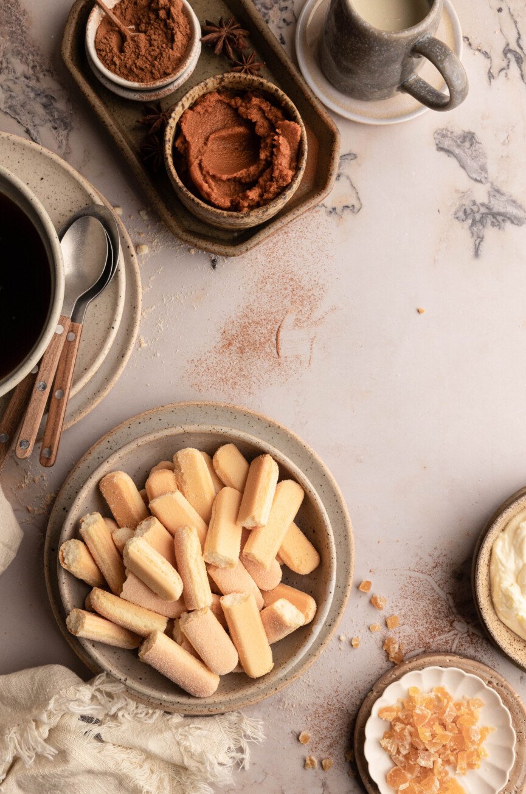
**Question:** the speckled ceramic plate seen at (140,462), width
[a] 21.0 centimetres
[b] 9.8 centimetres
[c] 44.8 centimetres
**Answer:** [a] 21.0 centimetres

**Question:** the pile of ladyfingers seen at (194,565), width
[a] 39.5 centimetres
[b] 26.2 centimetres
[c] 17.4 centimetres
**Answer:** [c] 17.4 centimetres

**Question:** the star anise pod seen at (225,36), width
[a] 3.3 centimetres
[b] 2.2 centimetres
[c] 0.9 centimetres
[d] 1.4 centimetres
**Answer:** [a] 3.3 centimetres

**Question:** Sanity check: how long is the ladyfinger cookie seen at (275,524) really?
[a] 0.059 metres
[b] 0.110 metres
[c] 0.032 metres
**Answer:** [a] 0.059 metres

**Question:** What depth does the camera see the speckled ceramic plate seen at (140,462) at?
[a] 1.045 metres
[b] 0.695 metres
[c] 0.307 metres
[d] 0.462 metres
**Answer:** [b] 0.695 metres

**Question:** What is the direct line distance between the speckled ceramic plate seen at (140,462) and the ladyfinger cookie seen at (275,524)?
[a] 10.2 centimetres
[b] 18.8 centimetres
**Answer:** [a] 10.2 centimetres

